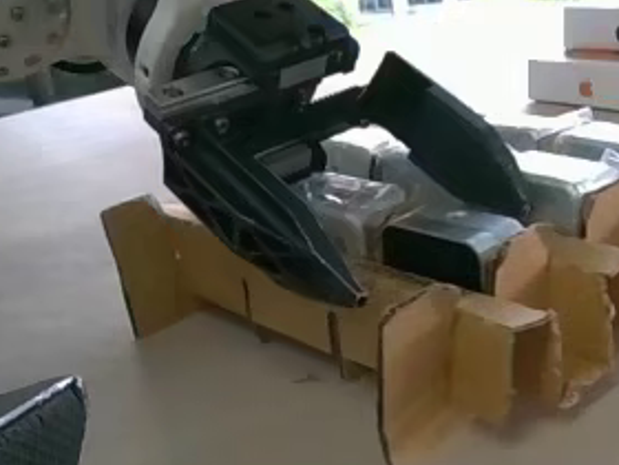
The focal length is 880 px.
I'd like the distance from the camera to the surface at x=323, y=373. Use inches. Number only.
Answer: 11.5
What's the range from the camera to the cardboard divider tray @ x=471, y=364? Use inches. Number only. If something is missing from the image, reply skip.
Answer: 9.2
What's the range from the camera to the surface at x=345, y=105? Use inches. Number only.
Answer: 11.7
